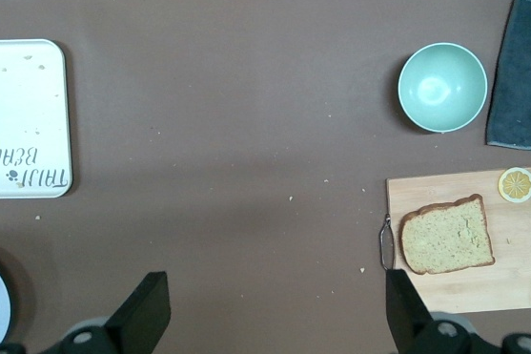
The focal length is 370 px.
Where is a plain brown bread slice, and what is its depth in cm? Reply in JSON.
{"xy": [445, 238], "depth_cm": 60.7}
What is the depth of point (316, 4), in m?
0.600
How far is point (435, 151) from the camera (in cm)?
61.2
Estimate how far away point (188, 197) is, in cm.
62.7
